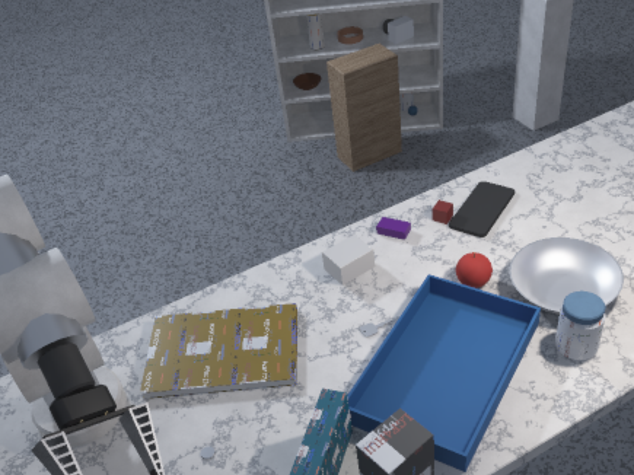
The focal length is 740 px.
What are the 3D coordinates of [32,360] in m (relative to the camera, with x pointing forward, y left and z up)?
(0.900, 0.343, -0.149)

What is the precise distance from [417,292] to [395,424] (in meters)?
0.336

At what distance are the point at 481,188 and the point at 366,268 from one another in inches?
12.50

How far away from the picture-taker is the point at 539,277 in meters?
1.269

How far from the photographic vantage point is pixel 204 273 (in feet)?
7.845

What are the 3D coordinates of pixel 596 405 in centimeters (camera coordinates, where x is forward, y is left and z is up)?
(106.0, -41.2, -24.7)

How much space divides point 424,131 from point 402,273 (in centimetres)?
164.5

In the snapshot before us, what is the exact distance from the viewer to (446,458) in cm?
100.5

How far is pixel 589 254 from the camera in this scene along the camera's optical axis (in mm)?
1267

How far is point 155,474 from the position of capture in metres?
0.891

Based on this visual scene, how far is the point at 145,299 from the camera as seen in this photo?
232.9 cm

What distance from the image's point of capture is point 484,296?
3.978 feet

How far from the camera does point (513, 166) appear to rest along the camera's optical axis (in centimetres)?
153.1

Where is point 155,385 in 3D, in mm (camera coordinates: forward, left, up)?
(1170, 256, -234)

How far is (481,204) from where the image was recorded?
4.708 feet
